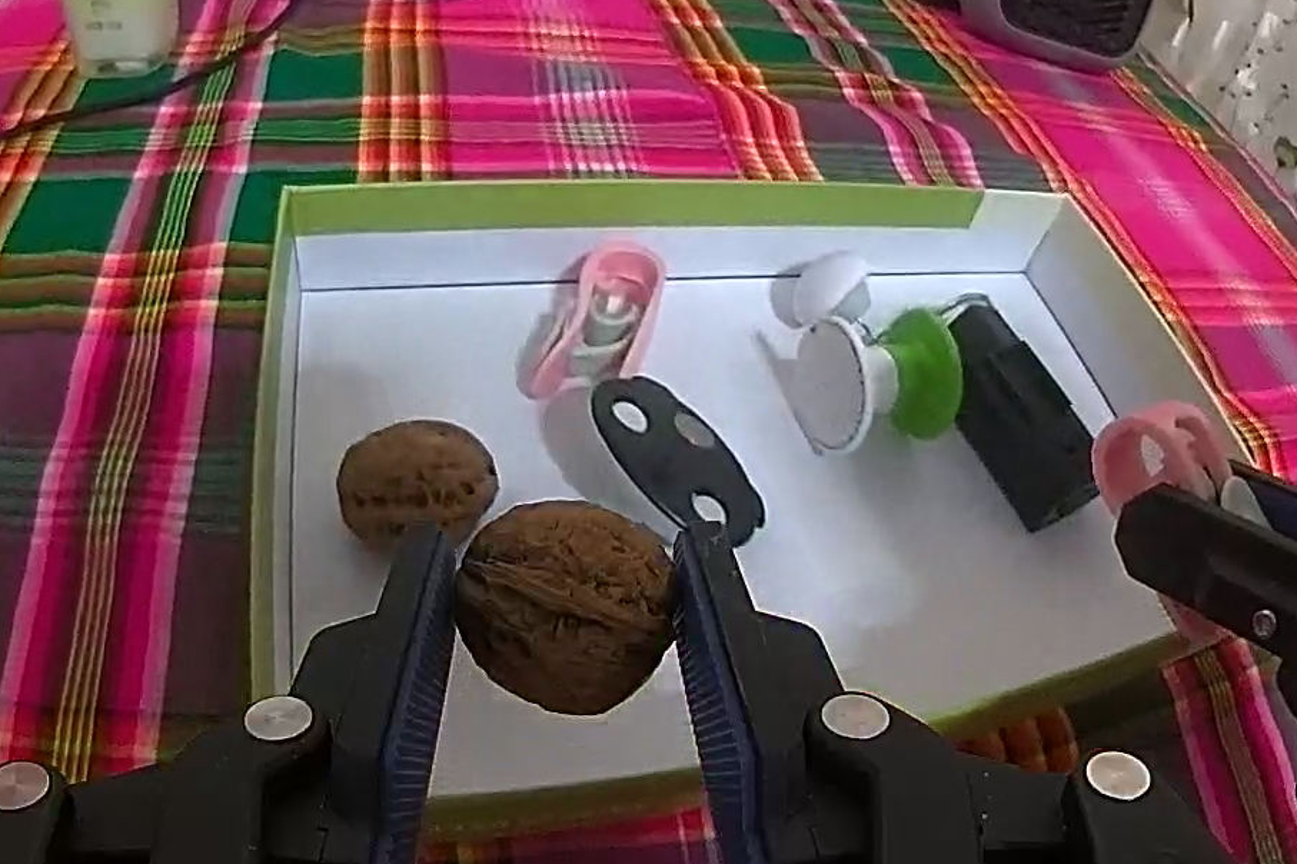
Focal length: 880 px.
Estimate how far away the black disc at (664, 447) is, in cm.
18.9
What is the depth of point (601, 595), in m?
0.106
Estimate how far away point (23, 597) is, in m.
0.159
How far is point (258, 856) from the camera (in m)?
0.060
